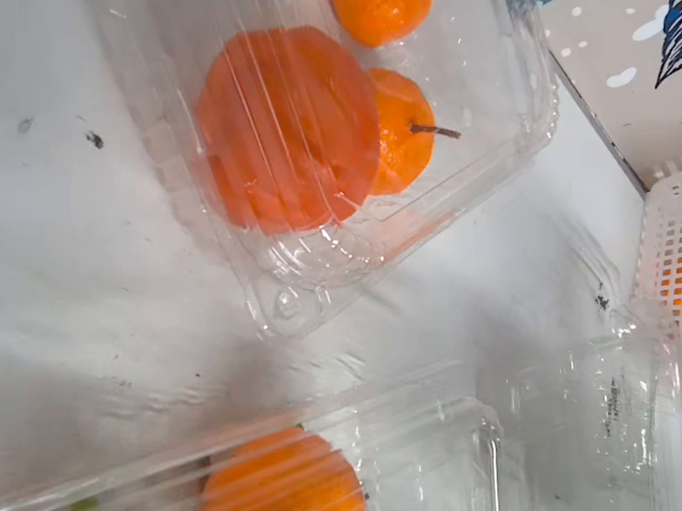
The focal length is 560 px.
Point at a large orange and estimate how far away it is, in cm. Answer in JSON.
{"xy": [284, 112], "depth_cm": 19.8}
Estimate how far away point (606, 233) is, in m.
0.543
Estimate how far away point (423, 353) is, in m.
0.343
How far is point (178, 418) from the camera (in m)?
0.231
